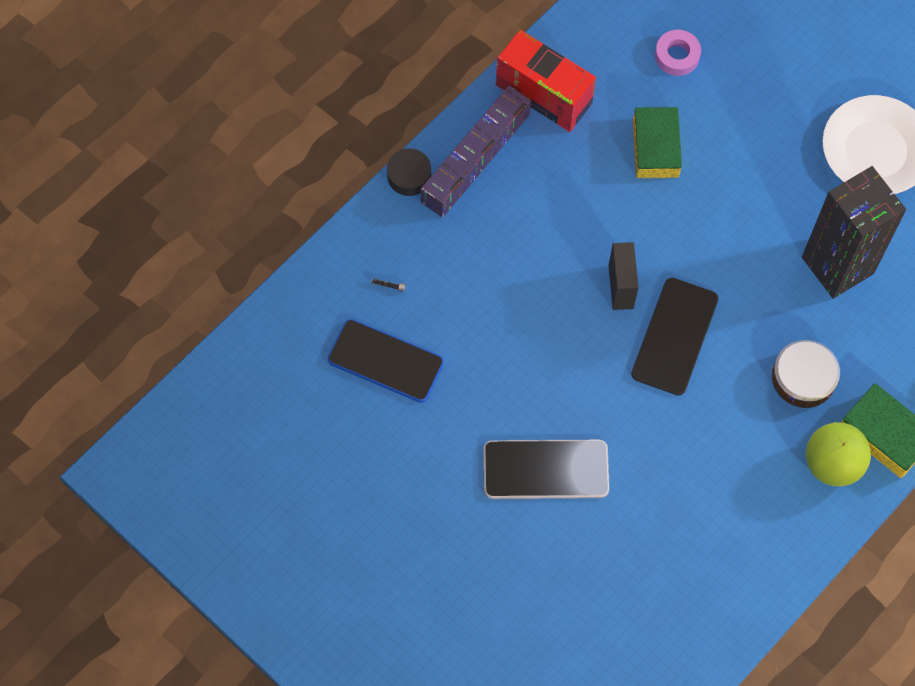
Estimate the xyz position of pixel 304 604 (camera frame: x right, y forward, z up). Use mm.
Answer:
(-193, 2644, -330)

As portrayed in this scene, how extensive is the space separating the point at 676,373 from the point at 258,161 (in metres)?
1.080

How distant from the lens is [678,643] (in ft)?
8.629

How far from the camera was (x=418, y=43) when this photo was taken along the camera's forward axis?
143.41 inches

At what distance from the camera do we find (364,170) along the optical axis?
11.663 feet

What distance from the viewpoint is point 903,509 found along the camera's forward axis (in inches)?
131.88

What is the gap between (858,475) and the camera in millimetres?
2658

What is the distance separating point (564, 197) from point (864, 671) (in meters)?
0.951

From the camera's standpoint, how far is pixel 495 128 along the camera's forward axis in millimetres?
2834

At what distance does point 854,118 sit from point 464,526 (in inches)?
31.14

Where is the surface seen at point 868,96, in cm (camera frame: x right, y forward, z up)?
(56.7, 288.8, 34.0)

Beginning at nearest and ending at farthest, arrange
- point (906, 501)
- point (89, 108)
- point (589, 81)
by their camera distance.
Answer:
point (589, 81), point (906, 501), point (89, 108)

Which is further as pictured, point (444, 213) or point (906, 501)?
point (906, 501)

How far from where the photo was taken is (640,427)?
273.2cm

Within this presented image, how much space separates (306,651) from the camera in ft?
8.604

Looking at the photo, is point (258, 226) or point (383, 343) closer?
point (383, 343)

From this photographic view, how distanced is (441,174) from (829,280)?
0.535 meters

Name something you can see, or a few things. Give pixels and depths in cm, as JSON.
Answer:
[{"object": "bolt", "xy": [390, 285], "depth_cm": 279.1}, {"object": "sponge", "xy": [885, 428], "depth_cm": 269.5}]
